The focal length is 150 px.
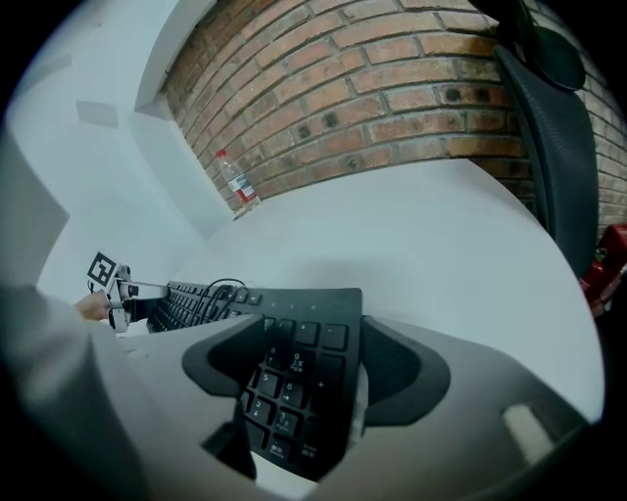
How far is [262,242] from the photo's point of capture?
0.280m

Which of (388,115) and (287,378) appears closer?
(287,378)

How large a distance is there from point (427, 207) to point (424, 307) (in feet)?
0.462

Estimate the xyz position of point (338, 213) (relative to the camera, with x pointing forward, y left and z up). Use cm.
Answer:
(24.3, -4.1, 5.5)

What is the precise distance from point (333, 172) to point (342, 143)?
3.26 inches

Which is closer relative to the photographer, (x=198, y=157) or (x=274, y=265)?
(x=274, y=265)

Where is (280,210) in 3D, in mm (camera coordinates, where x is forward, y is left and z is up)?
(368, 85, 90)

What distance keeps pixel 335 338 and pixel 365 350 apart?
0.078 ft

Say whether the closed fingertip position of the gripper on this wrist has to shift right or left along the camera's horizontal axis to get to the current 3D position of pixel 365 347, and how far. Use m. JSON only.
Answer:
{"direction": "right", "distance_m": 0.044}

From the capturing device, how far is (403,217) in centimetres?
17.5

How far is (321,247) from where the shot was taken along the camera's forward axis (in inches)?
7.75

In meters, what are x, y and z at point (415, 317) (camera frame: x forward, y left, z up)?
(0.092, -0.076, -0.053)

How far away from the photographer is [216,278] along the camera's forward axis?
0.254 metres

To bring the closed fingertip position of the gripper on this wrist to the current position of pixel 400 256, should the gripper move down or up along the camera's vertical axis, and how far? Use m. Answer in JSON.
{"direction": "up", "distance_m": 0.042}

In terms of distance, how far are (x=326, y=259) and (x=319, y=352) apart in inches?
4.04

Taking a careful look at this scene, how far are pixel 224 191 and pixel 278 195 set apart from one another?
297 millimetres

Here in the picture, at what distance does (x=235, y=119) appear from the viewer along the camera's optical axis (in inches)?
13.59

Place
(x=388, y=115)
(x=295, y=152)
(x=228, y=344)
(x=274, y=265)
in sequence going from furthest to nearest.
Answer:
(x=295, y=152), (x=388, y=115), (x=274, y=265), (x=228, y=344)

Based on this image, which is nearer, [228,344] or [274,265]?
[228,344]

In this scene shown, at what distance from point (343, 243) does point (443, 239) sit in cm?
11.4

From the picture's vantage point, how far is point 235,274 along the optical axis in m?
0.234

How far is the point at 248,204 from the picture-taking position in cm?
47.0

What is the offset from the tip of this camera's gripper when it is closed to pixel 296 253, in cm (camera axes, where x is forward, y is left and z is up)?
(10.2, 1.8, 4.2)

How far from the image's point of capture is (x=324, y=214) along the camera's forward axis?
25.9 centimetres

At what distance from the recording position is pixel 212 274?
274 mm

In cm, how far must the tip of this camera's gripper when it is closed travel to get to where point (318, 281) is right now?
5.4

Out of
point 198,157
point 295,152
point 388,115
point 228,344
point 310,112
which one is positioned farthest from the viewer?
point 198,157
